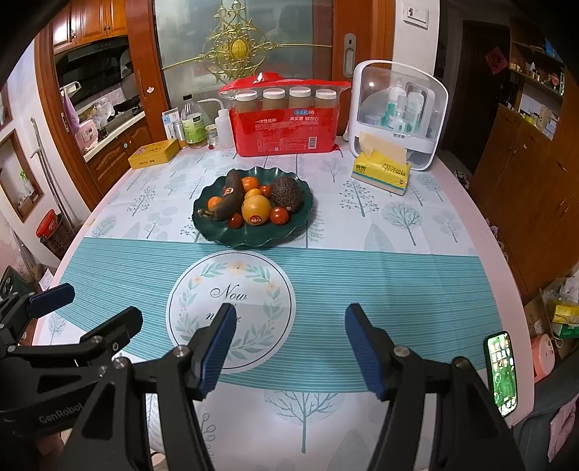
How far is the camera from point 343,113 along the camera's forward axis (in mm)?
623

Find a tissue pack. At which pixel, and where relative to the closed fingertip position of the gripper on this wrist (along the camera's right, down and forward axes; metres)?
(384, 170), offset (0.212, -0.215, 0.321)

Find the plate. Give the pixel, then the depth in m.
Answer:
(224, 237), 0.383 m

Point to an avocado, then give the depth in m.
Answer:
[287, 194], 0.392 m

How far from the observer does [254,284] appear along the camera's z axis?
0.335 metres

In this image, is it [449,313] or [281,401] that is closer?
[281,401]

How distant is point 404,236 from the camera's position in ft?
1.280

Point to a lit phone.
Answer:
[501,373]

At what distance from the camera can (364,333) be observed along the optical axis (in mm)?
92

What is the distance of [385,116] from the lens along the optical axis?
525 millimetres

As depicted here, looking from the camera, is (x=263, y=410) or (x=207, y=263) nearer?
(x=263, y=410)

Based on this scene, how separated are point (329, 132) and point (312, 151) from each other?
7.7 centimetres

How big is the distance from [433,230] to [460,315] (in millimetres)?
194

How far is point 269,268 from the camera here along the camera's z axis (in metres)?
0.353

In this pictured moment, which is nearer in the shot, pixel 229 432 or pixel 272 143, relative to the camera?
pixel 229 432

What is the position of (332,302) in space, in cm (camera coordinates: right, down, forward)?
(6.1, 7.7, 31.4)

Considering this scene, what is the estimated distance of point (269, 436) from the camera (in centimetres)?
19.6

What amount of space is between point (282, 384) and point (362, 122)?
58.6 centimetres

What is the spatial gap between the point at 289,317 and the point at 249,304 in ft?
0.200

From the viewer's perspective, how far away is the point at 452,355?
0.240 m

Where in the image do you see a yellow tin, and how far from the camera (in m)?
(154, 154), 0.590 m

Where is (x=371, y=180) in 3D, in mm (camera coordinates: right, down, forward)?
(194, -165, 484)

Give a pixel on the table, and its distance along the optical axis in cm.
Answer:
(467, 203), 46.2 cm
